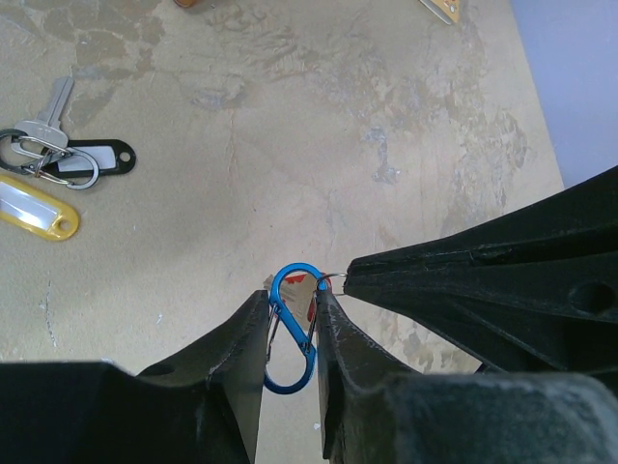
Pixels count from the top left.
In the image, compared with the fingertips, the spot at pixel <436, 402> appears lower.
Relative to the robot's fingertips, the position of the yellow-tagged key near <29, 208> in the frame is higher.
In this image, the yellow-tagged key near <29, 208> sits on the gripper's left.
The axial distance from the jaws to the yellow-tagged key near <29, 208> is 2.6 inches.
